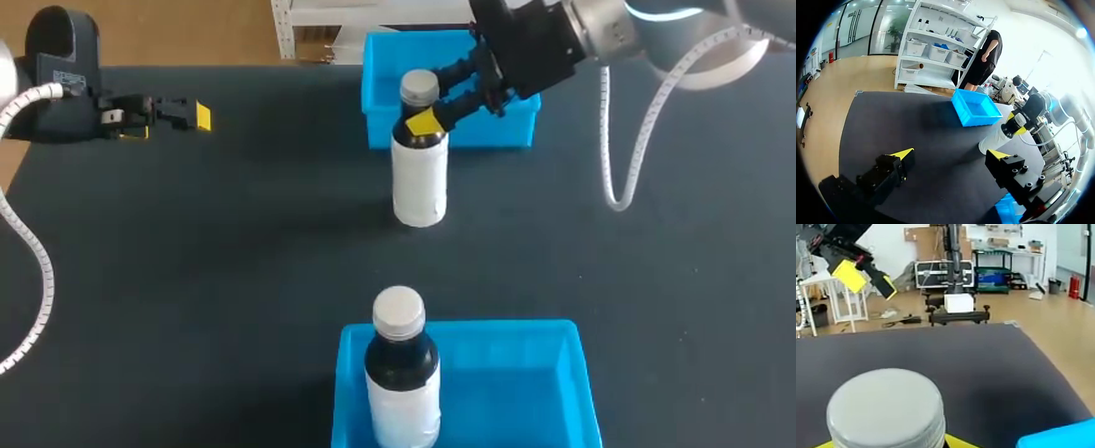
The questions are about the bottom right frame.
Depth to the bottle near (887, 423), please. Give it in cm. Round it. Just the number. 7
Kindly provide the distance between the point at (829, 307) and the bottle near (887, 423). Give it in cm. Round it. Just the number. 337
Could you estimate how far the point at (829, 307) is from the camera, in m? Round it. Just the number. 2.97
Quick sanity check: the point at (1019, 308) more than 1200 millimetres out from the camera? Yep
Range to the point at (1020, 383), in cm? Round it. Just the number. 39
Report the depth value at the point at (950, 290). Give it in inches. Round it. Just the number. 101
